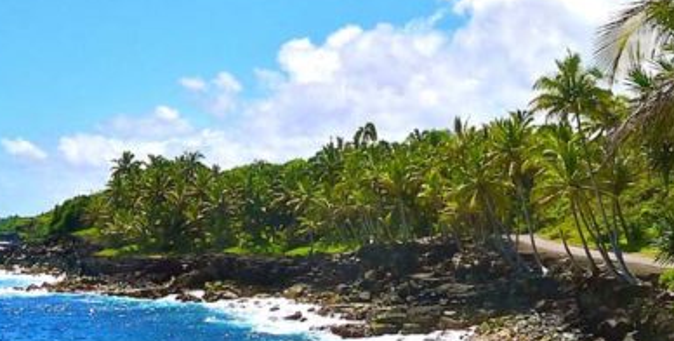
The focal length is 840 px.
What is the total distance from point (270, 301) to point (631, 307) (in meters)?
40.1

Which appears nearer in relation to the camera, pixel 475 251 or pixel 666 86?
pixel 666 86

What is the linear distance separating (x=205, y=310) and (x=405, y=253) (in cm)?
1730

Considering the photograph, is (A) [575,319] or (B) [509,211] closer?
(A) [575,319]

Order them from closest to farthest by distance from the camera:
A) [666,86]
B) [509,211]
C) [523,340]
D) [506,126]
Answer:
[666,86] → [523,340] → [506,126] → [509,211]

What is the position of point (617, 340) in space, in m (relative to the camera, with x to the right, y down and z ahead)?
(11.51, 7.01, 35.09)

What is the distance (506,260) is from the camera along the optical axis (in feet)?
202

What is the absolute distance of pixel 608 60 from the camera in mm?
20400

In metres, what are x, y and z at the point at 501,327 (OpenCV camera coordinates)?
(8.91, 8.61, 46.06)

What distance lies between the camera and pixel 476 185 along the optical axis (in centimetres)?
5480

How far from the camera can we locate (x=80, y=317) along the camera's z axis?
6619 cm

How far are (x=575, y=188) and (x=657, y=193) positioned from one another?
2538cm

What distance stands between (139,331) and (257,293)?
2164 centimetres

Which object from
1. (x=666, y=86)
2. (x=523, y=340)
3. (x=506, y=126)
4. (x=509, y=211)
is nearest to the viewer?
(x=666, y=86)

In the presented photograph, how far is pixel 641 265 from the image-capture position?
158ft

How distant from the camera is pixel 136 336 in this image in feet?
179

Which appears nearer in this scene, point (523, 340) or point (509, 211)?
point (523, 340)

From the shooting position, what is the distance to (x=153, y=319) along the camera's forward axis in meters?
63.5

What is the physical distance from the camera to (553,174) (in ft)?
146

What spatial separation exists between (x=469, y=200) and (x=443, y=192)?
3.06 m

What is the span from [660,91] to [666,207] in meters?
42.8

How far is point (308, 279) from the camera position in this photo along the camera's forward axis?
79191mm

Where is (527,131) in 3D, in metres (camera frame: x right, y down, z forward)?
(11.45, -2.31, 51.89)
